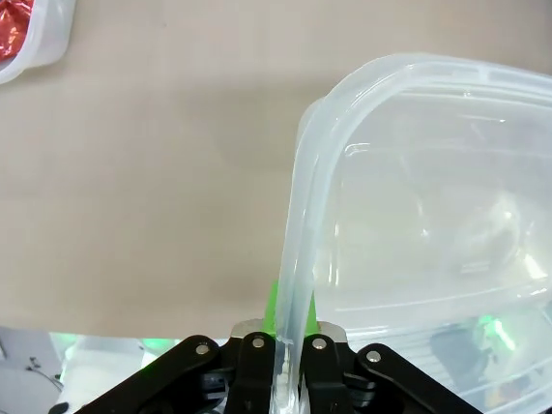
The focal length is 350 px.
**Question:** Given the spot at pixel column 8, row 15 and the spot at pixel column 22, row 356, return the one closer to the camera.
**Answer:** the spot at pixel column 8, row 15

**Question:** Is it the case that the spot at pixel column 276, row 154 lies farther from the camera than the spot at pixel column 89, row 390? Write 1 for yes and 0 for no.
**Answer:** 0

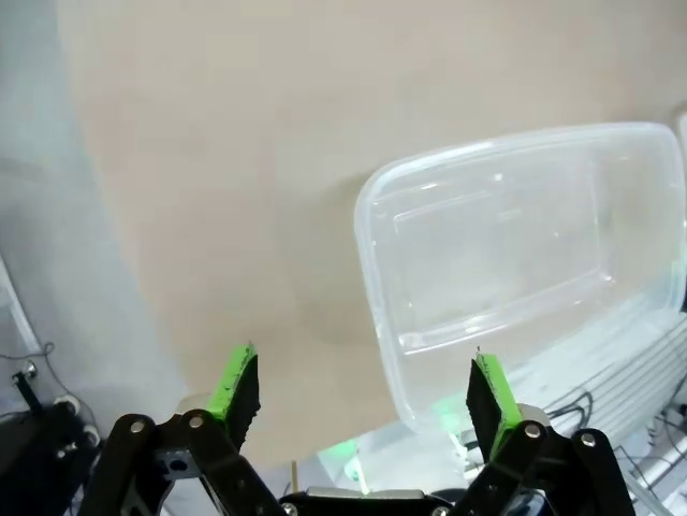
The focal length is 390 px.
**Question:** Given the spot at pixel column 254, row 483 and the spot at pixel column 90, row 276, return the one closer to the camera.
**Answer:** the spot at pixel column 254, row 483

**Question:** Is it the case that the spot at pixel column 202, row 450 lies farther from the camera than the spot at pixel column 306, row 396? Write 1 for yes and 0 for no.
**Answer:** 0

